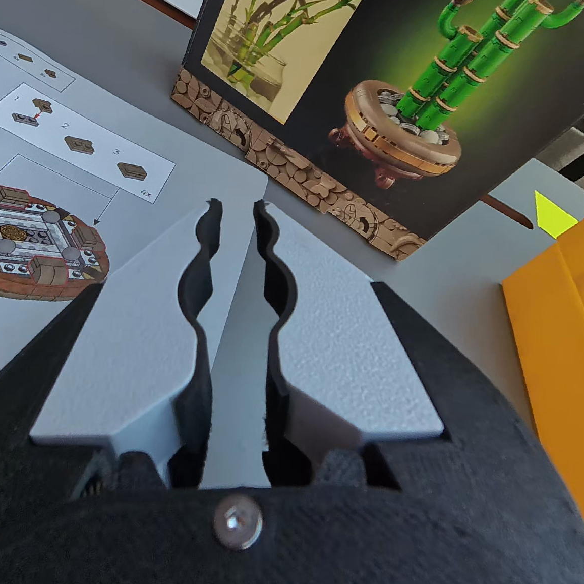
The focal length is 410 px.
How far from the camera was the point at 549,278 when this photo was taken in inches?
11.58

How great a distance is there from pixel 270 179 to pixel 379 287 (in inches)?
7.17

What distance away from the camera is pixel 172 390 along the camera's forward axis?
0.07 m

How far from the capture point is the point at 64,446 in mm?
62

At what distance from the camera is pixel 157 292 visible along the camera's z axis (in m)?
0.09

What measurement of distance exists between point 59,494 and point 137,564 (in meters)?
0.02

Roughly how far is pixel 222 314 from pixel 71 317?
0.11 m

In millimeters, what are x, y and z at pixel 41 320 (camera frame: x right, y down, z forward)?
(-98, 11, 150)

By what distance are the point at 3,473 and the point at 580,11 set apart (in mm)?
238

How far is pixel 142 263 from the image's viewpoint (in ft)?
0.32

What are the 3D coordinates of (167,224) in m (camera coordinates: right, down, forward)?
(-0.066, -0.036, 0.201)

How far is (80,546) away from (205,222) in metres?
0.08

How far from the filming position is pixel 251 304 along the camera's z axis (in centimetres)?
20.5

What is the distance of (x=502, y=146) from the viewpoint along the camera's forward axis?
21.2 centimetres

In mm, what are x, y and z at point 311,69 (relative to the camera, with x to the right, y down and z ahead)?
(10, -122, 210)

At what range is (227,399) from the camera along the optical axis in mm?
177

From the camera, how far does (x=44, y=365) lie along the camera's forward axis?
0.07 metres
